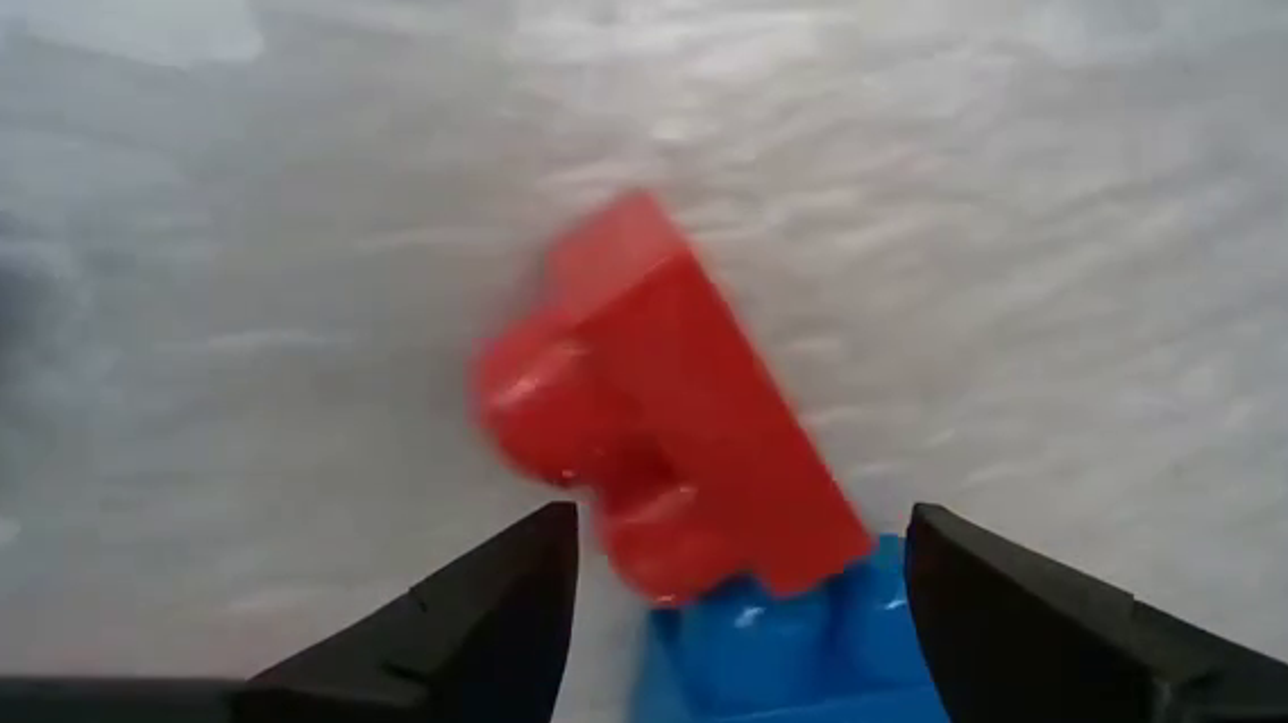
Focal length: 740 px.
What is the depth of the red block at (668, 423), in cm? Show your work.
Real size ≈ 3.4 cm
Edge pixels: (569, 486), (760, 365)
Apparent size = √((760 − 569)² + (486 − 365)²) = 226 px
Distance from the camera = focal length × real size / apparent size = 740 × 3.4 / 226 = 11.1 cm
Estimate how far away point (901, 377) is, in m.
0.148
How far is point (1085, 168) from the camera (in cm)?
14.0
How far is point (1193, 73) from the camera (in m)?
0.138
